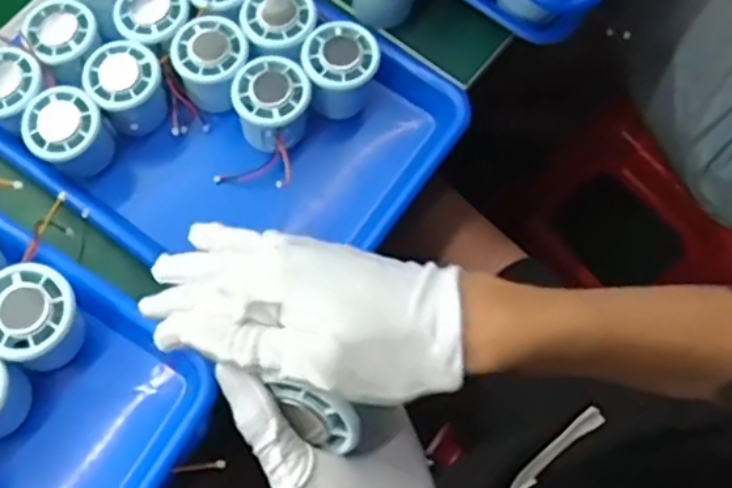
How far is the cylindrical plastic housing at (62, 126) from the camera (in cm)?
56.1
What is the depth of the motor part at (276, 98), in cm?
56.5
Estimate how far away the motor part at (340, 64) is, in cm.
56.3
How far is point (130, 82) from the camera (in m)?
0.544
